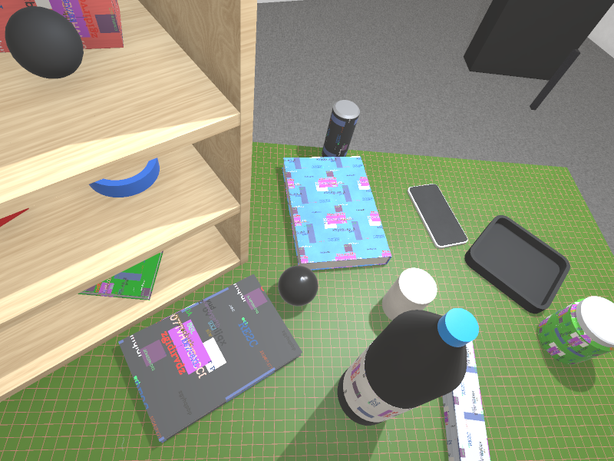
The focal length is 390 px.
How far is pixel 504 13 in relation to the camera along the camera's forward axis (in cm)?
236.0

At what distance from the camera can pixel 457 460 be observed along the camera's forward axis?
0.536 meters

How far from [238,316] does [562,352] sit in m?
0.537

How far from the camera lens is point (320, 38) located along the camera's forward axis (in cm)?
265.0

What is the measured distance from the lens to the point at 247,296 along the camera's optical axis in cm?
63.1

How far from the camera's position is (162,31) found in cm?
45.7

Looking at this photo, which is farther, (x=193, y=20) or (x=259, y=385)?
(x=259, y=385)

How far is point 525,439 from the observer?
589 mm

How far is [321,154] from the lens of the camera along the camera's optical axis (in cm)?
85.5

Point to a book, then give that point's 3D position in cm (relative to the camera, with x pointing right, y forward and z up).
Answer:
[333,213], at (5.0, 73.2, 3.1)

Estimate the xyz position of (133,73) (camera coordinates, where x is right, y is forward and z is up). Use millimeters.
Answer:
(-184, 411, 167)

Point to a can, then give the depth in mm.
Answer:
(340, 128), 756 mm

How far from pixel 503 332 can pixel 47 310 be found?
0.743 meters

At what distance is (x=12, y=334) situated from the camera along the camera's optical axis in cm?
55.1

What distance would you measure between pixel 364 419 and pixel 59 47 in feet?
1.830

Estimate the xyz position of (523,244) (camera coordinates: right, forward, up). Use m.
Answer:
(0.442, 0.792, -0.029)

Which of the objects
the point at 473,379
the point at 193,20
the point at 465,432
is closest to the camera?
the point at 193,20

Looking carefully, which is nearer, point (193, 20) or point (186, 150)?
point (193, 20)

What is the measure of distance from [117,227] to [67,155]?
0.534 ft

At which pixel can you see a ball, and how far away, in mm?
(44, 42), 345 mm
